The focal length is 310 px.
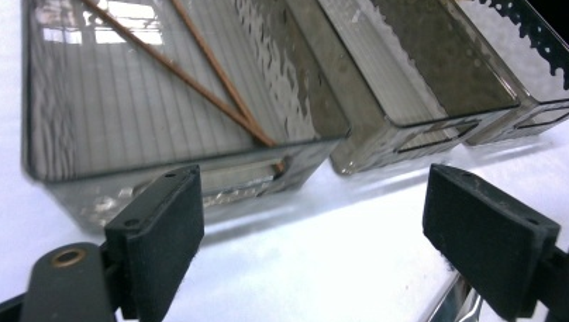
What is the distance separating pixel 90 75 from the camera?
229 mm

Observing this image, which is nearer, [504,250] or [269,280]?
[504,250]

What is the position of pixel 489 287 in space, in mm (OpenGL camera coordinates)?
(51, -31, -74)

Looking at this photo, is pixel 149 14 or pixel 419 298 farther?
pixel 149 14

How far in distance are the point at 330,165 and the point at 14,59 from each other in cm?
24.6

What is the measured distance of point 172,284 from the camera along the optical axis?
77 mm

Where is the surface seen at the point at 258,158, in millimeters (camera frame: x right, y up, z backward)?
(-13, 1, -158)

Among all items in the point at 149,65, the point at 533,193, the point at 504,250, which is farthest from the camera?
the point at 533,193

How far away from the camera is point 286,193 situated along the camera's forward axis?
23.3 centimetres

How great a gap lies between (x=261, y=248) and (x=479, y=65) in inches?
10.58

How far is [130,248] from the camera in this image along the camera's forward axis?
0.204ft

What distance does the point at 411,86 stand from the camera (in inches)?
13.64

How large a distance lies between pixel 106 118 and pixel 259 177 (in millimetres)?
120

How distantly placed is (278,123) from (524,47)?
0.362m

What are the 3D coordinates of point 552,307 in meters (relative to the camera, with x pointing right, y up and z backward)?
(0.054, -0.029, -0.060)

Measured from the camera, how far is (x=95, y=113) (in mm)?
216

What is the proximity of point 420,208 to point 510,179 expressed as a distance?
0.458ft

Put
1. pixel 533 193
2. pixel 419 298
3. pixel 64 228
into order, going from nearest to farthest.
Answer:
pixel 64 228 → pixel 419 298 → pixel 533 193

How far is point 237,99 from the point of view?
251mm

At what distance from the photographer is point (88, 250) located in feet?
0.211

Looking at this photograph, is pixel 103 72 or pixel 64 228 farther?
pixel 103 72

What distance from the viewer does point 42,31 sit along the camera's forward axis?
0.185 m

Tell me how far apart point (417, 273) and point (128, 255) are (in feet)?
0.747
